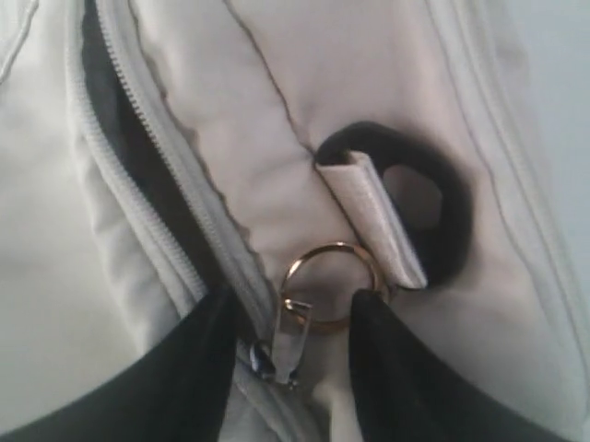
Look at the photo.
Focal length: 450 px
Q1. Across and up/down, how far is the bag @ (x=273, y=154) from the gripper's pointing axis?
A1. 0.5 cm left, 4.3 cm up.

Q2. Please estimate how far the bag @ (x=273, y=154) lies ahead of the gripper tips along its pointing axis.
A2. About 1.1 cm.

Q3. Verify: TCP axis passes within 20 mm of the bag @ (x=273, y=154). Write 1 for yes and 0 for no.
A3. 0

